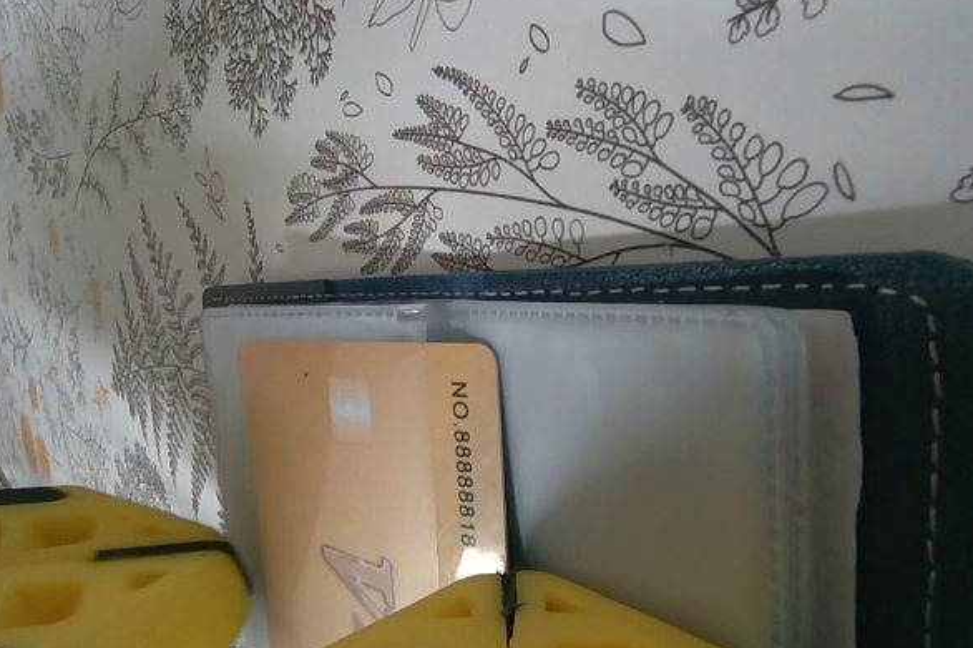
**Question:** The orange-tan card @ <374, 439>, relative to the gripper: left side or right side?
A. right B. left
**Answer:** B.

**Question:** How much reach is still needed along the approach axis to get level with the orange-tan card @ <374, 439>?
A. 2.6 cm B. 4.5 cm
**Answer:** A.

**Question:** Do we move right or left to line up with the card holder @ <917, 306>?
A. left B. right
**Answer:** B.

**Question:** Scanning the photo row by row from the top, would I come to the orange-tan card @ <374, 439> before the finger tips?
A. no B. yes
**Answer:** B.

